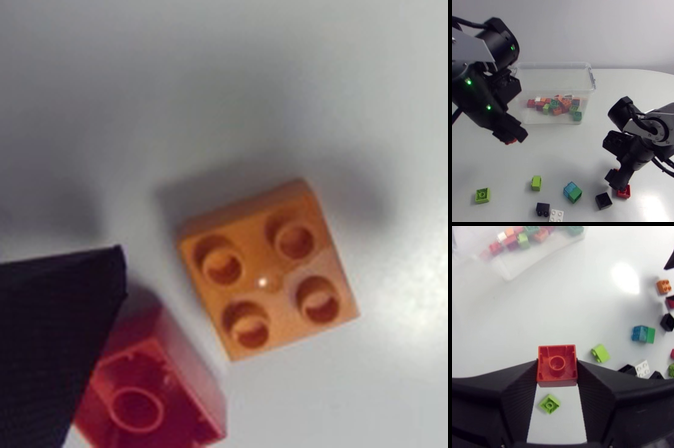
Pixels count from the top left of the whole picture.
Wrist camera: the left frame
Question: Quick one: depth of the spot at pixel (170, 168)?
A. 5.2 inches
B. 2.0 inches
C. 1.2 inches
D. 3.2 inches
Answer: A. 5.2 inches

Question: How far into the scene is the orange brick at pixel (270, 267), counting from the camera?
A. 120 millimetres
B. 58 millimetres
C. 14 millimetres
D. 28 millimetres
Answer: A. 120 millimetres

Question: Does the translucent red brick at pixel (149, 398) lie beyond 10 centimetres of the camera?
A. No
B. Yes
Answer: B. Yes

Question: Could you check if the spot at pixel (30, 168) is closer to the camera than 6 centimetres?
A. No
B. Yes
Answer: A. No

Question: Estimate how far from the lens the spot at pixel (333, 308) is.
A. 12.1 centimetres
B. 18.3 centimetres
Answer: A. 12.1 centimetres

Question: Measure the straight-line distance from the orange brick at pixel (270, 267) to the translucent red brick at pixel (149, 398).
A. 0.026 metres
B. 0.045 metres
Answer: B. 0.045 metres

